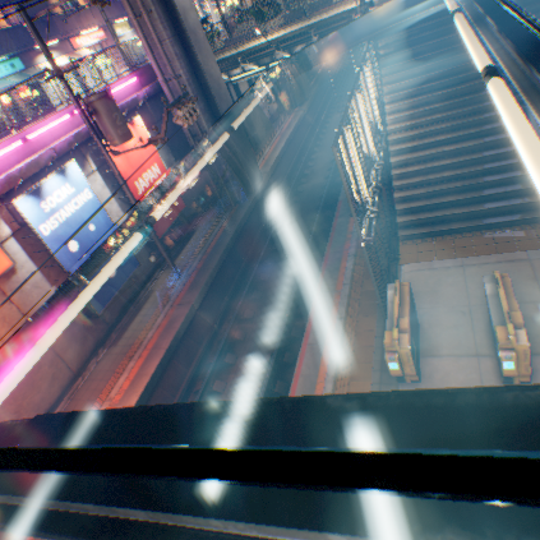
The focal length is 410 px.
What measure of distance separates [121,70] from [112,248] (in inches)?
1346

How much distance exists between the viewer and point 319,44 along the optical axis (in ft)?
21.6

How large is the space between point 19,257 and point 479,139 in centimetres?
1417

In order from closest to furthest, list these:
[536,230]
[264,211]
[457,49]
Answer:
[536,230]
[457,49]
[264,211]

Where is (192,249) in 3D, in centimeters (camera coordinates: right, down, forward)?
(-342, -96, 1758)

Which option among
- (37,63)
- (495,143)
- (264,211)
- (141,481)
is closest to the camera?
(141,481)

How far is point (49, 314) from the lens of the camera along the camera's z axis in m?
2.80

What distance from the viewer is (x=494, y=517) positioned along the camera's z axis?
26.7 inches

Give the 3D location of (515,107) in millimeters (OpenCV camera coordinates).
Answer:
(1162, -780, 1932)

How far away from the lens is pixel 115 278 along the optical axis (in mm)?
13946

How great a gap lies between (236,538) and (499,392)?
0.79m

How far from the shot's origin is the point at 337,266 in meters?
13.1

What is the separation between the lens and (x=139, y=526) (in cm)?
132

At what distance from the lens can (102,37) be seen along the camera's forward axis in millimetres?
29696

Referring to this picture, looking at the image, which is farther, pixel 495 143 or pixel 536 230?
pixel 495 143

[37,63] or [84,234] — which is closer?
[84,234]

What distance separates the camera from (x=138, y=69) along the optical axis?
58.5 feet

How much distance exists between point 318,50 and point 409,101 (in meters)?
8.29

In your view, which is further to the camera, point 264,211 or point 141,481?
point 264,211

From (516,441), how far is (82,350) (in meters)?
14.3

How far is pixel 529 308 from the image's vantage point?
9.44 m

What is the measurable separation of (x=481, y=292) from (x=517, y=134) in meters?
9.49

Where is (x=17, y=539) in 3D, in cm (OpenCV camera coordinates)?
(-567, 596, 944)
